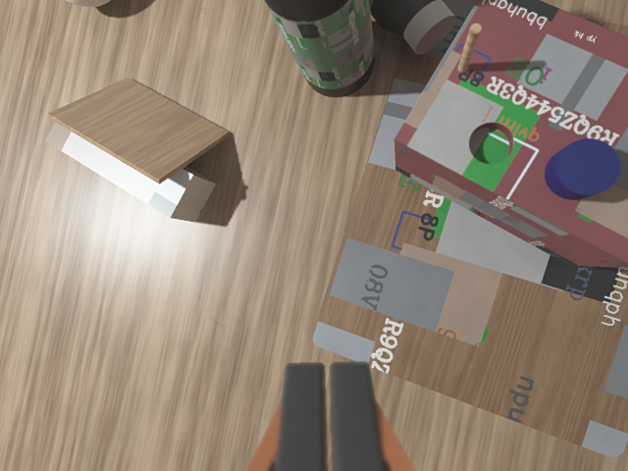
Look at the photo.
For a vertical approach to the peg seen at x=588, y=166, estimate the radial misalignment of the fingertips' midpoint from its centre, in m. about 0.119 m
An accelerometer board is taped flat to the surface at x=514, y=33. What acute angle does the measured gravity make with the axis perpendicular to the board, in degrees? about 0°
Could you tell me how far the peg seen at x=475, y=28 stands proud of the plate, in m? about 0.036 m
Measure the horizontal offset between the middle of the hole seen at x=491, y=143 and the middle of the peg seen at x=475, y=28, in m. about 0.040 m
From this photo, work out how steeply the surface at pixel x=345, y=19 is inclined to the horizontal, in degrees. about 90°
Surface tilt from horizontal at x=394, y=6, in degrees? about 48°
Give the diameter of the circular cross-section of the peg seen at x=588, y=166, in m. about 0.025 m
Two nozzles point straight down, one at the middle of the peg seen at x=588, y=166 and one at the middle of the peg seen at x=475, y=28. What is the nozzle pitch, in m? about 0.073 m
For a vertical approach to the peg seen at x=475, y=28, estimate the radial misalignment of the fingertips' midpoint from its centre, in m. about 0.134 m
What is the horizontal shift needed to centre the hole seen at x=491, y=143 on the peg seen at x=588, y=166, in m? about 0.039 m
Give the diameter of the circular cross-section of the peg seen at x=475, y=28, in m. about 0.004 m
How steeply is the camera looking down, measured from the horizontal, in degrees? about 78°
